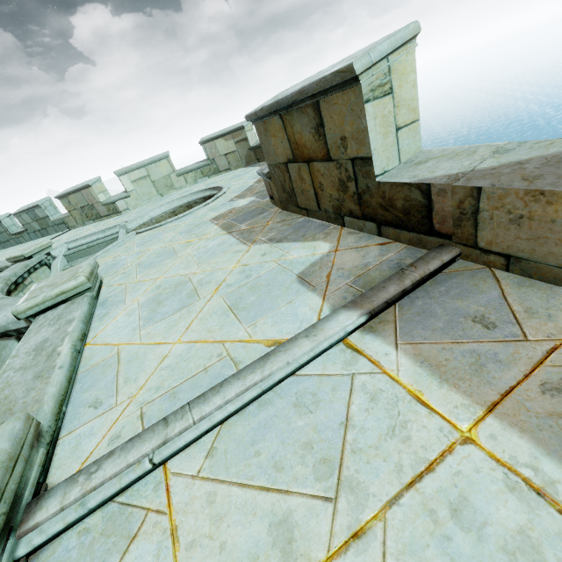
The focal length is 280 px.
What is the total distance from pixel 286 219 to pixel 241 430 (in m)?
3.20

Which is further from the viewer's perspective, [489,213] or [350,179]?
[350,179]

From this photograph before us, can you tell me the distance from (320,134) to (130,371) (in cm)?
281

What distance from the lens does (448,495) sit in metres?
1.02

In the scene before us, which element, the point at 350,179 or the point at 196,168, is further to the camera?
the point at 196,168

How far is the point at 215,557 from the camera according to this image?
109cm

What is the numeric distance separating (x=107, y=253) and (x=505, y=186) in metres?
6.93

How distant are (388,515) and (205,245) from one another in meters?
4.03

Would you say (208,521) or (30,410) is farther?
(30,410)

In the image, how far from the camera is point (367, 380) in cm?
152

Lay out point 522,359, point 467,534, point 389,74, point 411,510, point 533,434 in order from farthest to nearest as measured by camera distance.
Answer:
point 389,74 > point 522,359 > point 533,434 > point 411,510 > point 467,534

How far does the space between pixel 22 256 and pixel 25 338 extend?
22.9ft

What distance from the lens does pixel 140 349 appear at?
8.21 ft

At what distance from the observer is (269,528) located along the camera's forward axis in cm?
111

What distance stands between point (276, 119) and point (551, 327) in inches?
131

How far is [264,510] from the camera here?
46.0 inches

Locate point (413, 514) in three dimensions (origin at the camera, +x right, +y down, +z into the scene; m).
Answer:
(0.48, 0.84, 1.01)

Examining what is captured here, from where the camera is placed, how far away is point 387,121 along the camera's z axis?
234 centimetres

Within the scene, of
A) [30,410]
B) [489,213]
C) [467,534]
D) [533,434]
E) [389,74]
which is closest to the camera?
[467,534]

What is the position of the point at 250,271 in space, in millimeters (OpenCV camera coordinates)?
(-336, -102, 3113)

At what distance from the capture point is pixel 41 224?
13164mm

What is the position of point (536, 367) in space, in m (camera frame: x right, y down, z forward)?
(1.18, 0.40, 1.29)

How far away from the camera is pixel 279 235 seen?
12.3 ft
